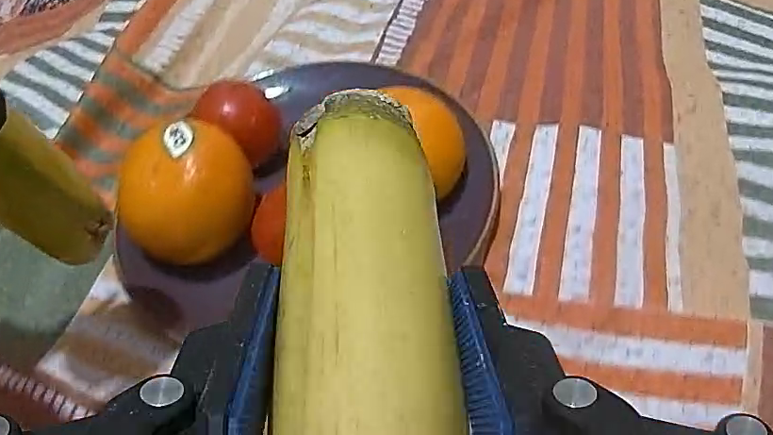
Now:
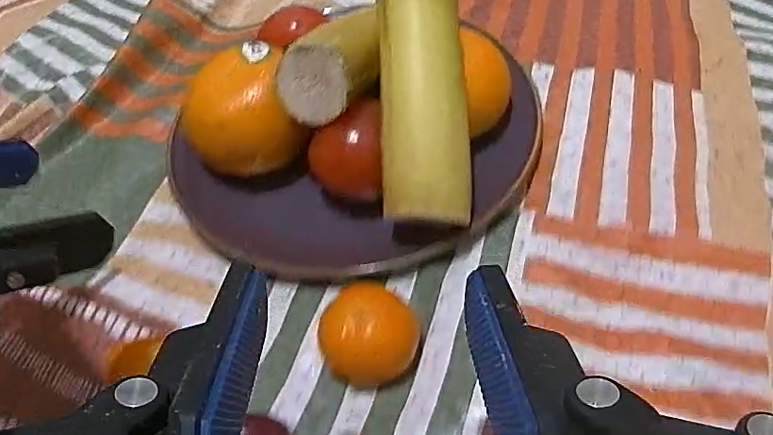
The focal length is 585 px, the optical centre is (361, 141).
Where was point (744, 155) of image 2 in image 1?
[720, 210]
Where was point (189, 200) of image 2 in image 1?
[132, 281]
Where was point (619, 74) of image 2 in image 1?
[585, 128]
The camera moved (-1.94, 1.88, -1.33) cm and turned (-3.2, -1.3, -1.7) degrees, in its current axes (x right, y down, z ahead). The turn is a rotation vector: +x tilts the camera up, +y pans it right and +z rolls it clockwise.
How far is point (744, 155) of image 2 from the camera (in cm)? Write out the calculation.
In image 1: (720, 210)
Lens distortion: too large to triangulate
Depth: about 25.4 cm
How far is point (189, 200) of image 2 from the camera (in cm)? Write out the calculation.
In image 1: (132, 281)
Lens distortion: too large to triangulate
Depth: about 27.6 cm
